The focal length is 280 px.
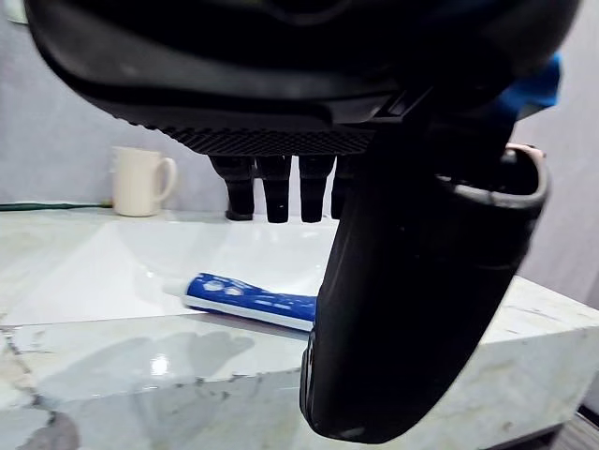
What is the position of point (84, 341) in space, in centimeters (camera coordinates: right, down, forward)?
(-15.3, 6.9, 18.9)

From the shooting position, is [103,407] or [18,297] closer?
[103,407]

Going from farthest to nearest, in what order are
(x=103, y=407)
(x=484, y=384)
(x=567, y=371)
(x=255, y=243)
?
1. (x=255, y=243)
2. (x=567, y=371)
3. (x=484, y=384)
4. (x=103, y=407)

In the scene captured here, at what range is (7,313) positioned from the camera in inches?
8.06

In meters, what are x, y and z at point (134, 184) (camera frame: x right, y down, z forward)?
(-0.309, -0.094, 0.487)

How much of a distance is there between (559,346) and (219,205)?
0.599 metres

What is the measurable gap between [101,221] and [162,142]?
0.190 m

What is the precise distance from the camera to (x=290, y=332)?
226 mm

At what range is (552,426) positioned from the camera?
366mm

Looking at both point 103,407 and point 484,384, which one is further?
point 484,384

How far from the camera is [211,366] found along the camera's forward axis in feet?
0.599

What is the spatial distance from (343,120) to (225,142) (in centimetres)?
3.5

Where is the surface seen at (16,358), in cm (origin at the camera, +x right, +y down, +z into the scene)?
(-18.0, 7.3, 16.7)

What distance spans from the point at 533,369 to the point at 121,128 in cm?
71.3

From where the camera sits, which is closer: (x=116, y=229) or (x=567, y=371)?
(x=567, y=371)

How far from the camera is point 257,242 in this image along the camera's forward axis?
1.848 ft

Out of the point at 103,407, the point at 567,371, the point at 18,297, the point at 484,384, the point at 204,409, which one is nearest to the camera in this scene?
the point at 103,407

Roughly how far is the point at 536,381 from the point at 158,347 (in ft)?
1.266

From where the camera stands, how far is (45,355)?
17.3 cm

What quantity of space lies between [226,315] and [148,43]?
22.3 cm

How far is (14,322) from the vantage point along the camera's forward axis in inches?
7.69

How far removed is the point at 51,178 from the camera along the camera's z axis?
50.3cm

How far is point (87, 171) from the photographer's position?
0.518m
